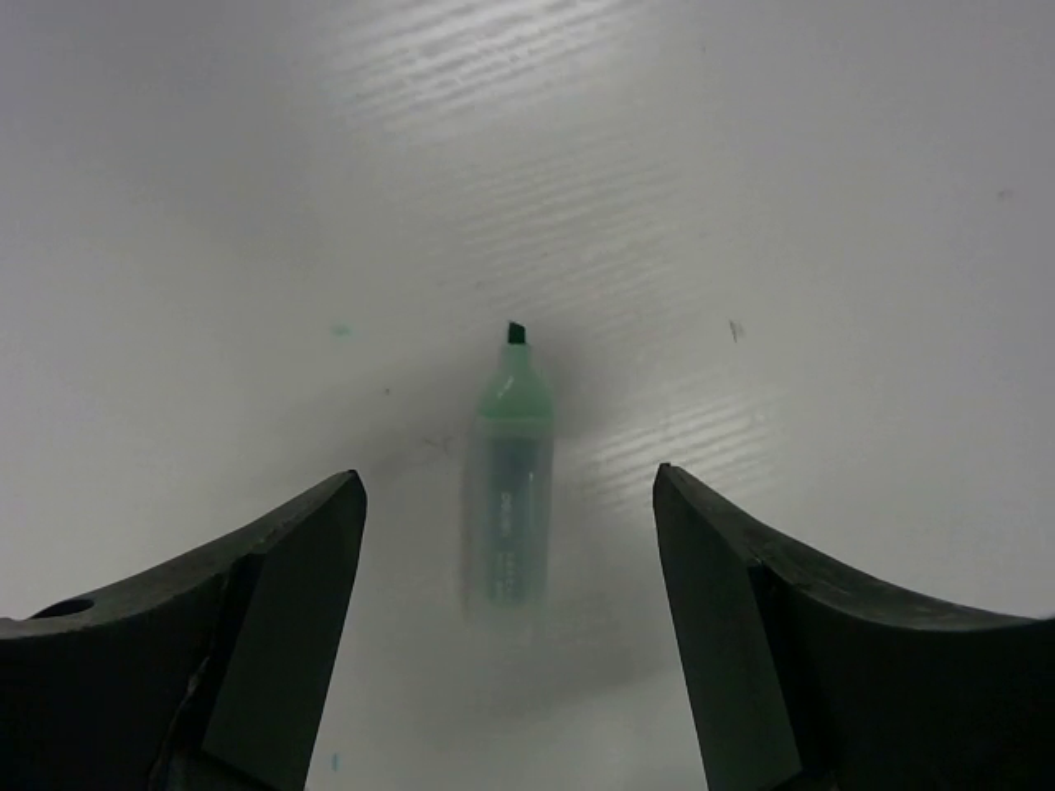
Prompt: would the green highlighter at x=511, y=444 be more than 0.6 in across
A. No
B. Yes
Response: B

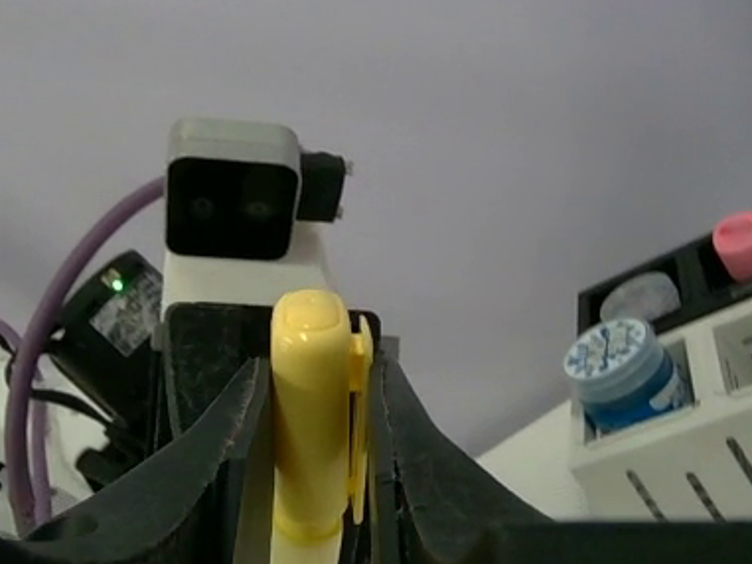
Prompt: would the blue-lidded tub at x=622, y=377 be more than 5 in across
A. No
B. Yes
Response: A

